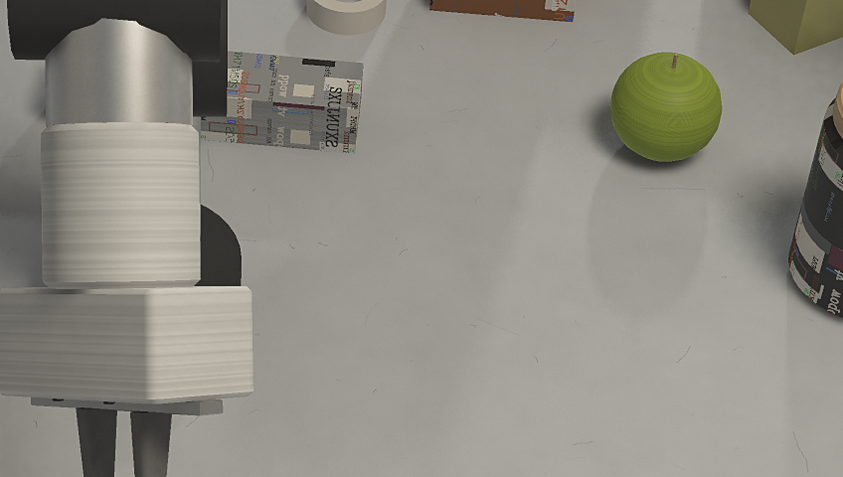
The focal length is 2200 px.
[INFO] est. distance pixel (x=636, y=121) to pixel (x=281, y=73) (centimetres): 22
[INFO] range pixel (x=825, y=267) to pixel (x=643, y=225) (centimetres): 12
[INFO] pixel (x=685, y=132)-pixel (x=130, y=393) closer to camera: pixel (x=130, y=393)
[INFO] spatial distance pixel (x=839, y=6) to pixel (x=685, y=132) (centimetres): 19
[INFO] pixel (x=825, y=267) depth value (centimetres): 127
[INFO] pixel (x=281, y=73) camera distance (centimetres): 136
